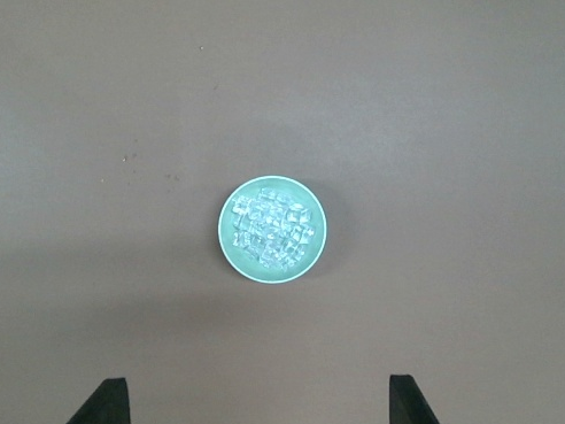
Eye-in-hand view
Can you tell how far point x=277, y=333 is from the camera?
The camera is 0.612 m from point x=277, y=333.

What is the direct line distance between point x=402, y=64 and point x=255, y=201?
It comes to 0.265 m.

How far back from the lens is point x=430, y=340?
0.616 m, roughly.

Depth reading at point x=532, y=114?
I'd say 0.595 m.

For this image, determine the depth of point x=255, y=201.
It's 0.573 m away.

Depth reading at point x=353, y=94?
About 0.590 m from the camera.

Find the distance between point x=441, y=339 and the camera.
Roughly 0.616 m from the viewpoint.

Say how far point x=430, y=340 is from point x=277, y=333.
The distance is about 0.215 m.

